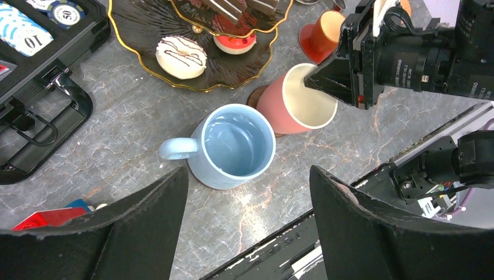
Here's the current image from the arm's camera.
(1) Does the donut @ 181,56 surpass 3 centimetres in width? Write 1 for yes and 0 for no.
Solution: 1
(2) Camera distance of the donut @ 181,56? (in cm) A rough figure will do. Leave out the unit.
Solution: 34
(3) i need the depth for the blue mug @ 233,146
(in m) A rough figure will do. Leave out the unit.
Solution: 0.37
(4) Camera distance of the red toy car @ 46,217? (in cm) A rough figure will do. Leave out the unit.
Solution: 18
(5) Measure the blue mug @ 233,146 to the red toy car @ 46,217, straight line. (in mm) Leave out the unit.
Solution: 227
